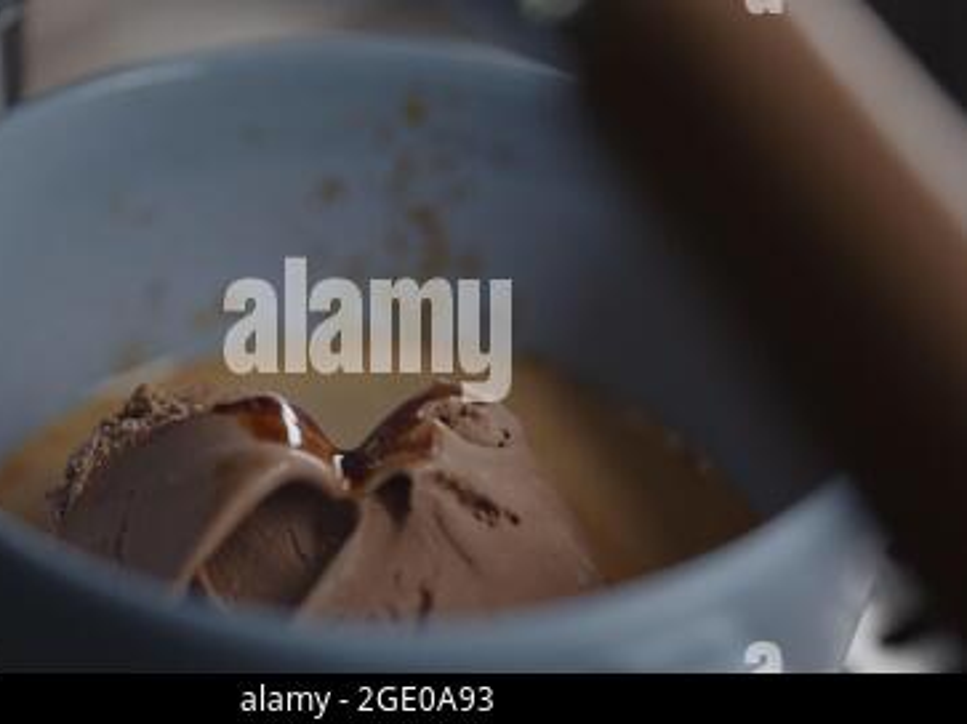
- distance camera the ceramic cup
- approximately 305 millimeters
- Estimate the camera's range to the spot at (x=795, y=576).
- approximately 245 millimeters
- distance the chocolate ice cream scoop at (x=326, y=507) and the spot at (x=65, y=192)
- approximately 52 millimeters
